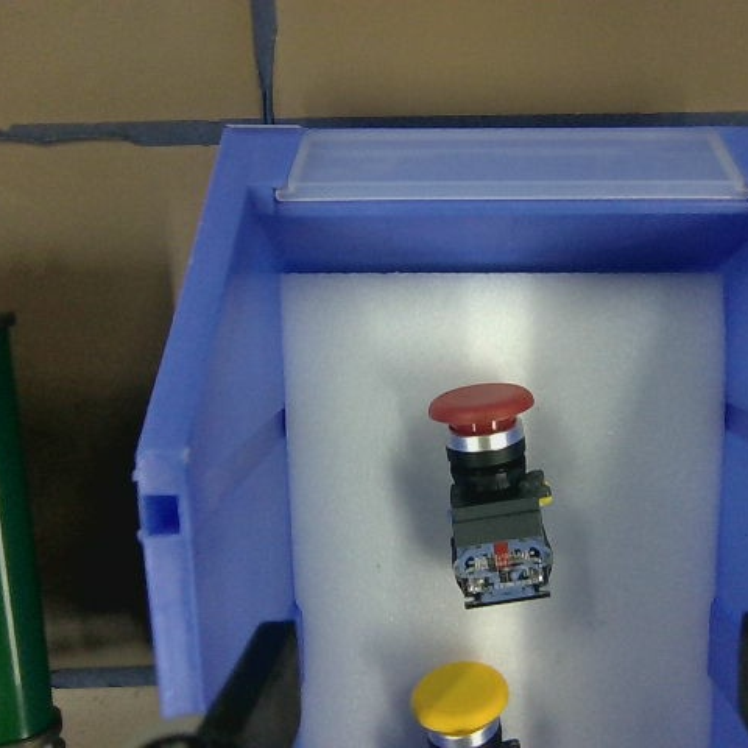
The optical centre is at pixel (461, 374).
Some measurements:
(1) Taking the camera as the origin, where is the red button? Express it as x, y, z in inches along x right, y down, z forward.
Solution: 0.2, 0.5, 10.0
